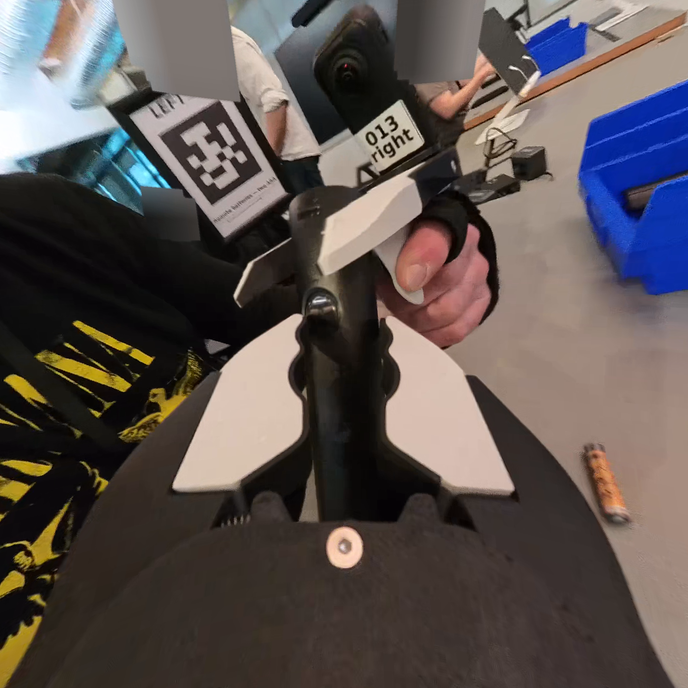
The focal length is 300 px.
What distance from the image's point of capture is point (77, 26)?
3.022 m

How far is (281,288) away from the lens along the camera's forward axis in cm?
43.8

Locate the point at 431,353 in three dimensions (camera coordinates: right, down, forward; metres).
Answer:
(0.030, 0.003, 0.103)

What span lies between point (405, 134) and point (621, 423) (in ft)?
0.777

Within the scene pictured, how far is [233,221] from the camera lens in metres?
0.716

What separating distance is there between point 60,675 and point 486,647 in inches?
2.14

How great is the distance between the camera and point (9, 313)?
0.792 feet

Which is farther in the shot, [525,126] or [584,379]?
[525,126]

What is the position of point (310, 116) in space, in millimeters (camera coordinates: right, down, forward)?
(-398, -2655, 3440)

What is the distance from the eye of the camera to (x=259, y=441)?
72mm

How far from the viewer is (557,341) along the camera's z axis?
0.264m

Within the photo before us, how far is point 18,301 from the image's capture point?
0.248 meters

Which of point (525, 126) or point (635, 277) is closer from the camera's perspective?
point (635, 277)

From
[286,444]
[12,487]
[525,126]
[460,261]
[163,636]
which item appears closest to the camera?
[163,636]

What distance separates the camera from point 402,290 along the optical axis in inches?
5.76

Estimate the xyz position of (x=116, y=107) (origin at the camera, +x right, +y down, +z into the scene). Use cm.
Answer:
(-41.9, -43.5, 54.4)

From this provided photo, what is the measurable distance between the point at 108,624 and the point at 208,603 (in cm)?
1.3

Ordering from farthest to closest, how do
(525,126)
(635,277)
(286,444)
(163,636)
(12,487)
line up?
(525,126)
(635,277)
(12,487)
(286,444)
(163,636)

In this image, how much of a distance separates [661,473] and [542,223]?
35.3 cm

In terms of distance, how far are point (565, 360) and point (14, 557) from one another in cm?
43.7

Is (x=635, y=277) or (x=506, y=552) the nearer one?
(x=506, y=552)

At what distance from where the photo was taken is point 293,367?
0.314ft

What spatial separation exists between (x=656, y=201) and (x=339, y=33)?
0.234 meters
